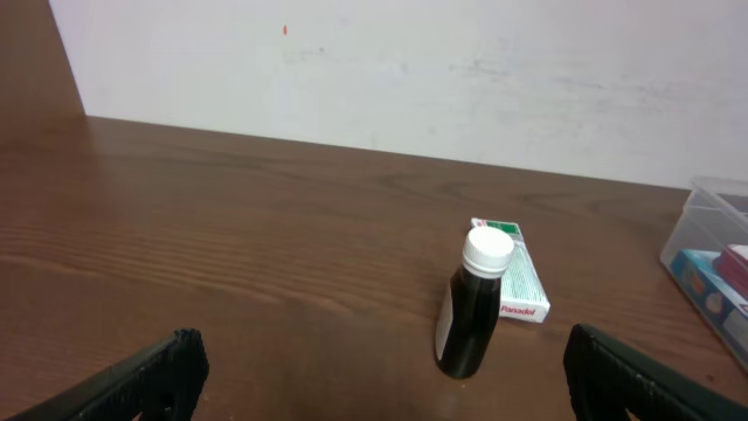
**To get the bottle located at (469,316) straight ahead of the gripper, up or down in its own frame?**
down

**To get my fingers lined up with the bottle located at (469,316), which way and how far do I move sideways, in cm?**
right 6.0cm

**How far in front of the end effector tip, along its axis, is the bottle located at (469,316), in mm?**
approx. 121mm

